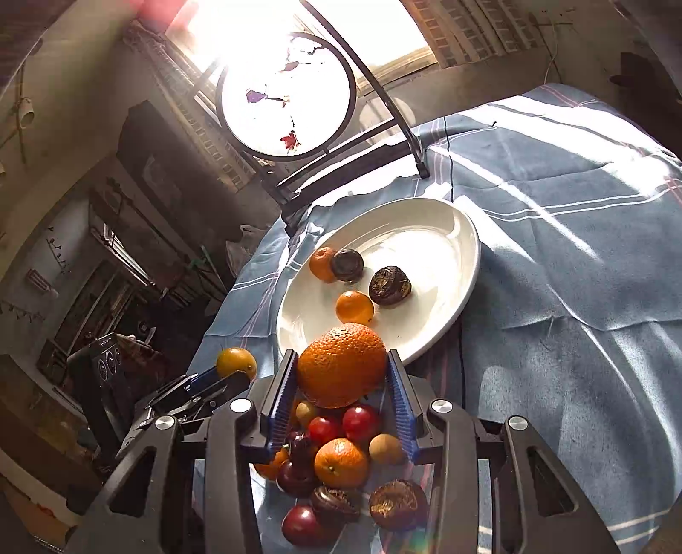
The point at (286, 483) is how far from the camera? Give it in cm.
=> 17.0 centimetres
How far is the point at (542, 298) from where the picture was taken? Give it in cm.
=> 16.0 centimetres
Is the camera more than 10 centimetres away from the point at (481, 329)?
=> Yes
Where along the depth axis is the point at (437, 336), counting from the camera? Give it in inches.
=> 7.2 inches
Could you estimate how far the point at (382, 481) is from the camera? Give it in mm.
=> 160 millimetres
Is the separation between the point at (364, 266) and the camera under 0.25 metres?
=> No
